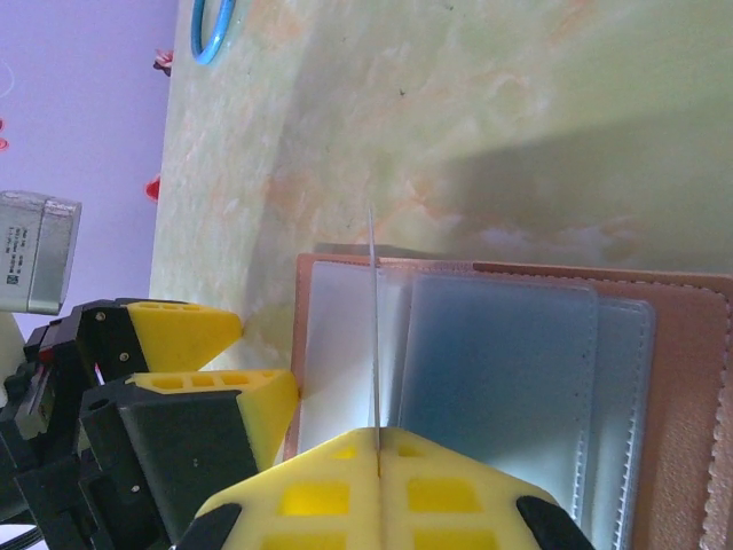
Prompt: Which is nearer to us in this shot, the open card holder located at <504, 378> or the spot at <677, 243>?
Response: the spot at <677, 243>

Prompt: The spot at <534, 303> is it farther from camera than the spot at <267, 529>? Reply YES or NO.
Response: YES

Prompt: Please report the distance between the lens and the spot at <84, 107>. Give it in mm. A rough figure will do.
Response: ~563 millimeters

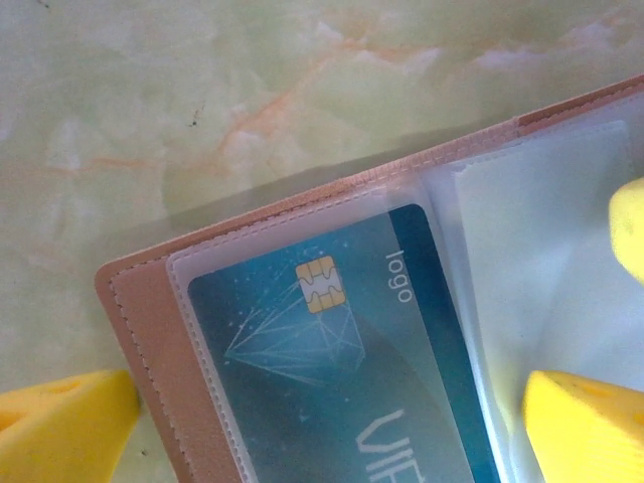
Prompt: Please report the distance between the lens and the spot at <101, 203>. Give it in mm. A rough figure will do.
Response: ~92 millimeters

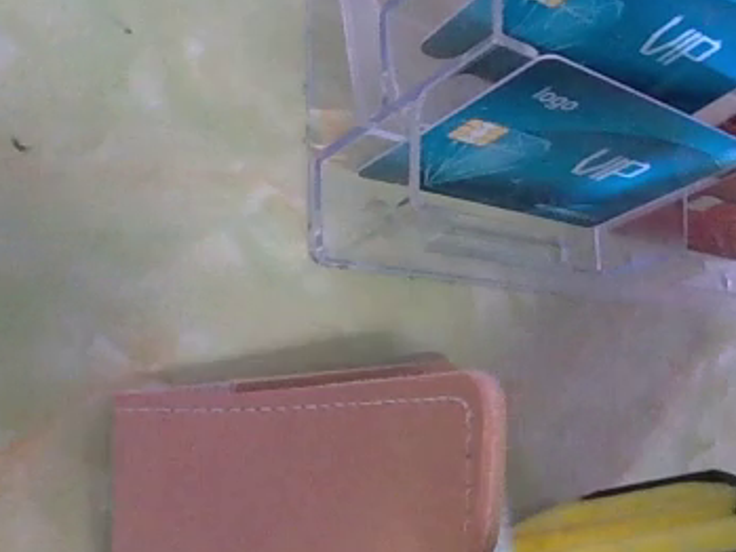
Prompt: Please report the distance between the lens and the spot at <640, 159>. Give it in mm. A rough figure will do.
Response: ~191 millimeters

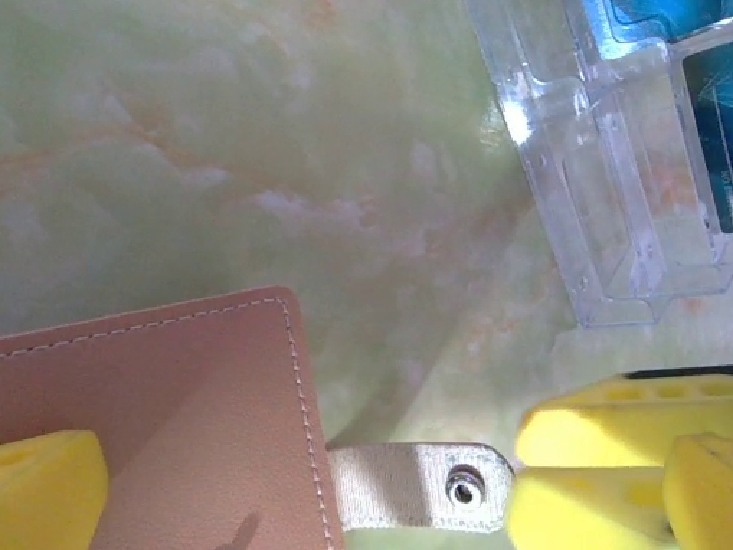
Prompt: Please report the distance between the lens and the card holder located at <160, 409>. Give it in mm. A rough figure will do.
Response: ~104 millimeters

